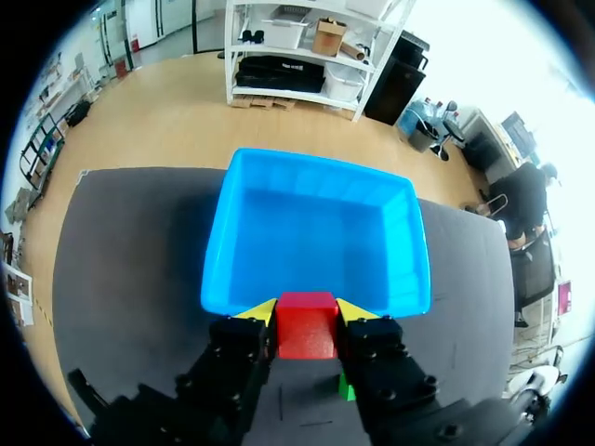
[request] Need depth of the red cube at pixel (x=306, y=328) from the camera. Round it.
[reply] ~9 cm.
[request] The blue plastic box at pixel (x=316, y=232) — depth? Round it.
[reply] ~25 cm.
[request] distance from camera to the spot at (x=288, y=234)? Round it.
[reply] ~24 cm.
